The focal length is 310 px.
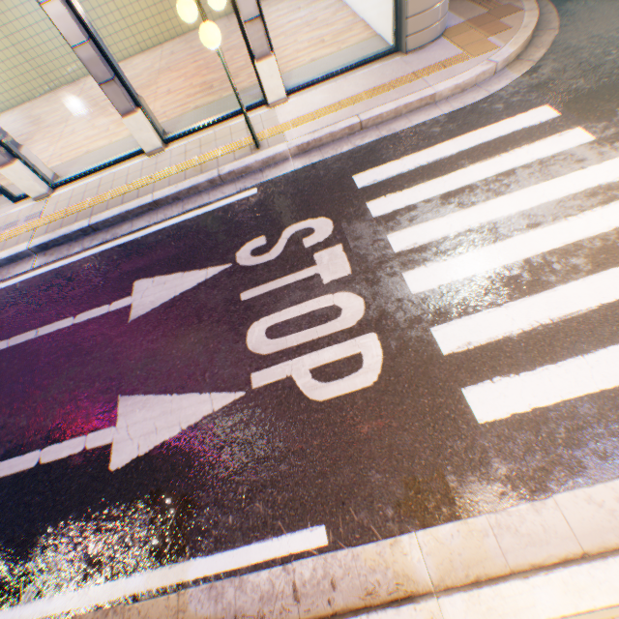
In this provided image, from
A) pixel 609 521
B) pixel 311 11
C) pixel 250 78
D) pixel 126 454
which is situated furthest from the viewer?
pixel 311 11

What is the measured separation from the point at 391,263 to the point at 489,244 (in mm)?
1204

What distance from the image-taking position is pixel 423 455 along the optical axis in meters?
2.88

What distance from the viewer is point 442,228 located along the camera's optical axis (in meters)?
4.14

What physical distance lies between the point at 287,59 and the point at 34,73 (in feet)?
32.4

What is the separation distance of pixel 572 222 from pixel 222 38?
1139 cm

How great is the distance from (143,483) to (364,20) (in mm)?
10481

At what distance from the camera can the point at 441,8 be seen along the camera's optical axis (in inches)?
233

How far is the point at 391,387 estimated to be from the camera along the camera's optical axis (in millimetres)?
3260

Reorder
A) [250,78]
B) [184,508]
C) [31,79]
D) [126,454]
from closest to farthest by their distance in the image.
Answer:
[184,508] → [126,454] → [250,78] → [31,79]

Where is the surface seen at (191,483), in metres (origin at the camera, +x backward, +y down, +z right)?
(-3.27, 1.83, -1.24)

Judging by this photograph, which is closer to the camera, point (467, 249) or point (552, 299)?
point (552, 299)

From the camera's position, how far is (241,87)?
24.8ft

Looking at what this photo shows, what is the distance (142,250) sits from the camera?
5543mm

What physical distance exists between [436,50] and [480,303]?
5.71 meters

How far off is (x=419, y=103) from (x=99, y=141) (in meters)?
7.89

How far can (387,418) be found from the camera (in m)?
3.12

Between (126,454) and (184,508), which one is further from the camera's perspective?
(126,454)

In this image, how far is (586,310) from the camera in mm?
3162

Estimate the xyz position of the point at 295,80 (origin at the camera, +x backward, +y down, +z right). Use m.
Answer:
(-7.00, -5.18, -0.32)

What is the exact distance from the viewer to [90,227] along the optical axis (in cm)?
609

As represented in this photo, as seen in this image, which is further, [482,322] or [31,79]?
[31,79]

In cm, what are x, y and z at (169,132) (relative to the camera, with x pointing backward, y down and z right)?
(-725, -414, -328)
